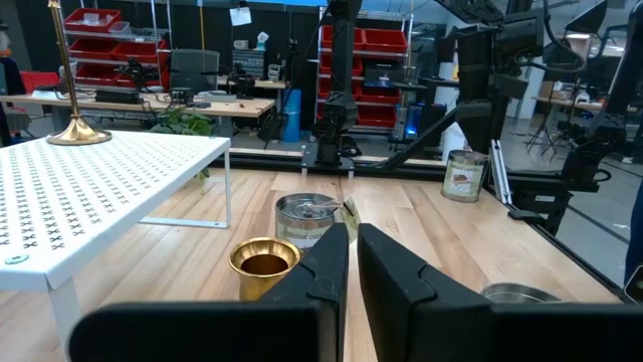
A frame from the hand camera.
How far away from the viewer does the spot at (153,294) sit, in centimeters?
approximately 34.9 cm

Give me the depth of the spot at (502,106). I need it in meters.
approximately 0.712 m

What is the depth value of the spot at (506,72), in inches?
approximately 22.6 in

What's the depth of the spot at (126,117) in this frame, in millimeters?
approximately 2265 mm

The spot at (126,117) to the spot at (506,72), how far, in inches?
approximately 95.4 in

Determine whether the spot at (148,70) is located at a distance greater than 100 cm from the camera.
yes

